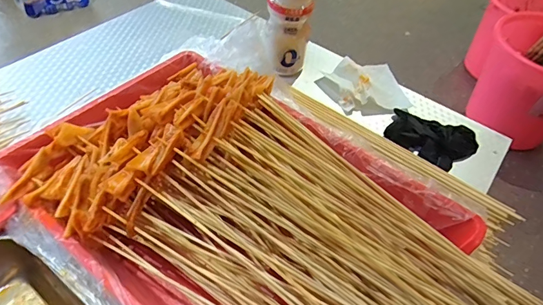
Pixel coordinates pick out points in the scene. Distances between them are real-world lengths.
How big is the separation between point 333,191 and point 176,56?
270mm

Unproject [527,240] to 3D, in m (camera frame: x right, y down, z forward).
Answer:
(0.683, 0.236, 1.074)

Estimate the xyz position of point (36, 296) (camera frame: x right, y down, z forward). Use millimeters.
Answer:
(-203, 125, 348)

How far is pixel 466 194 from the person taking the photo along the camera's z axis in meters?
0.459

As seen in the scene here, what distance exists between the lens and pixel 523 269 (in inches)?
40.73

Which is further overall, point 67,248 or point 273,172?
point 273,172

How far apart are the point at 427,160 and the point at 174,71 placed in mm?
328

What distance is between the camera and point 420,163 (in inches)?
19.14

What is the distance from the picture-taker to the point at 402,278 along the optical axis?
0.357 metres

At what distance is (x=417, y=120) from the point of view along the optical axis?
54.1 centimetres

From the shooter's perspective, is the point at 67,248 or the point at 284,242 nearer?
the point at 67,248

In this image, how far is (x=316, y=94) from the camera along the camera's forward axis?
23.57 inches

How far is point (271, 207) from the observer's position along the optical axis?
15.09 inches

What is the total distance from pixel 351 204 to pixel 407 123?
208mm

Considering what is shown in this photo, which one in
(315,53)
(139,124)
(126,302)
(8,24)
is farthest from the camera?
(8,24)

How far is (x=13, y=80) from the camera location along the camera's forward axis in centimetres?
53.8

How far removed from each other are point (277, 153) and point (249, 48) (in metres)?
0.155

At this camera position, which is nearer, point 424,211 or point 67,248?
point 67,248

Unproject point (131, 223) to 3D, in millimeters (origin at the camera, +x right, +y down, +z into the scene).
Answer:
(-107, 55, 310)

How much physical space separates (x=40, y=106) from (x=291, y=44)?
34.1 cm

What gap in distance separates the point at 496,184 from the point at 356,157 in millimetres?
1039

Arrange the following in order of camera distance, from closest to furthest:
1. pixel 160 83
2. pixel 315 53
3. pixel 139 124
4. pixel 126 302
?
pixel 126 302, pixel 139 124, pixel 160 83, pixel 315 53

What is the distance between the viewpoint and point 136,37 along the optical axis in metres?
0.647
